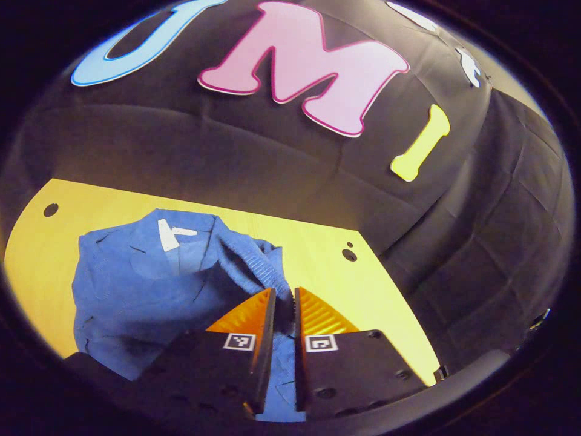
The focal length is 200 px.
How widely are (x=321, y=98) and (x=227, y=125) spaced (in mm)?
193

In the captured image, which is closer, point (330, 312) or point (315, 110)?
point (330, 312)

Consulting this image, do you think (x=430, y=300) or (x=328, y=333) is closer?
(x=328, y=333)

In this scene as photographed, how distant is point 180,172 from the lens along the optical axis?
1.280 ft

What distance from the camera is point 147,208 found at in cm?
39.6

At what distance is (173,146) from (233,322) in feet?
1.34

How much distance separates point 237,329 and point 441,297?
843mm

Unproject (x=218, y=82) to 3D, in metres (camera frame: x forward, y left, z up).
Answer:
(0.242, 0.124, 0.273)

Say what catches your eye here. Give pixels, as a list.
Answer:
- ribbed sleeve (256, 263)
- yellow table (336, 267)
- blue garment (153, 290)

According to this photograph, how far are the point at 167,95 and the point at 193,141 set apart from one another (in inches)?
5.28

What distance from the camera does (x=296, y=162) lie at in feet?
1.38

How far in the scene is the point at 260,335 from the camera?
7.9 cm

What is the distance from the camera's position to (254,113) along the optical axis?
32.2 cm

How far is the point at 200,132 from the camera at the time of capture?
1.082ft

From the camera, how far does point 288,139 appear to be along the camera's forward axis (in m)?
0.37

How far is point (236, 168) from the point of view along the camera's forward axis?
0.42 m

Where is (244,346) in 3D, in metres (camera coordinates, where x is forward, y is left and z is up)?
(0.067, 0.020, -0.065)
